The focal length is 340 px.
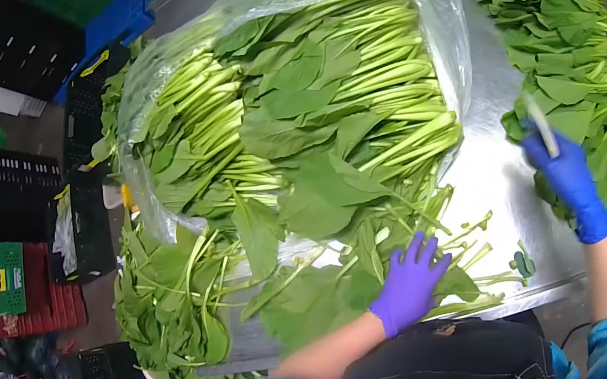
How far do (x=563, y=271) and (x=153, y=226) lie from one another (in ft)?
2.65

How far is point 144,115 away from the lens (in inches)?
21.35

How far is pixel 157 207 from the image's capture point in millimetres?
689

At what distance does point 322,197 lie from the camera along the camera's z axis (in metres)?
0.49

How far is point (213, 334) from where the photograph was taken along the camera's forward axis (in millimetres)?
621

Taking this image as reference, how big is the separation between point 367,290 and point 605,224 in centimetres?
35.7

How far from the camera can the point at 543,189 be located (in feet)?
1.53

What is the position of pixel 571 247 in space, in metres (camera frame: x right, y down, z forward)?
(0.439, 0.073, 0.428)

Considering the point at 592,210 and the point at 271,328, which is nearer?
the point at 592,210

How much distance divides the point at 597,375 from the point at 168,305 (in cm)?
73.1

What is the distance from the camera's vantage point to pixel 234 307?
0.65 metres

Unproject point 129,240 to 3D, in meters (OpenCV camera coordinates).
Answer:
(-0.551, 0.138, 0.968)

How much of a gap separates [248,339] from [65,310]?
1898 millimetres

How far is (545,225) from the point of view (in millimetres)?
459

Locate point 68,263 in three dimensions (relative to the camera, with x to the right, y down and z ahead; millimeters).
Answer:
(-1482, 382, 1736)

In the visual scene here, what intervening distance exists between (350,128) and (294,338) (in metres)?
0.36

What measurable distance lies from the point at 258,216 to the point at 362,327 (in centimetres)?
28.8

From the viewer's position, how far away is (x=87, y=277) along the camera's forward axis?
5.967ft

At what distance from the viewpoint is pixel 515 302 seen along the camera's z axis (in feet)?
1.44
